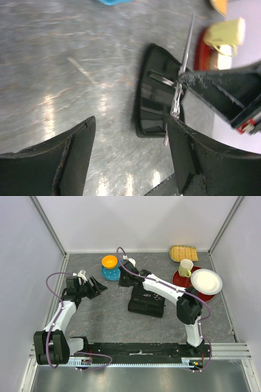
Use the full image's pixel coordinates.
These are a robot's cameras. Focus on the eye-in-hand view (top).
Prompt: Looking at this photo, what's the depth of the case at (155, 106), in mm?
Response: Approximately 391 millimeters.

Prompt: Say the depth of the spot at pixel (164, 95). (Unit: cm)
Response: Approximately 42.3 centimeters.

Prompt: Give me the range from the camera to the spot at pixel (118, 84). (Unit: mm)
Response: Approximately 315 millimeters.

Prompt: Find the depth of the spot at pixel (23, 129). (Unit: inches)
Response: Approximately 8.1 inches.

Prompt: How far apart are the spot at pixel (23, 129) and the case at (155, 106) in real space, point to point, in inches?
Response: Approximately 10.7 inches.

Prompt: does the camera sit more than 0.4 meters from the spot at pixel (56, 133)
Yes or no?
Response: No.

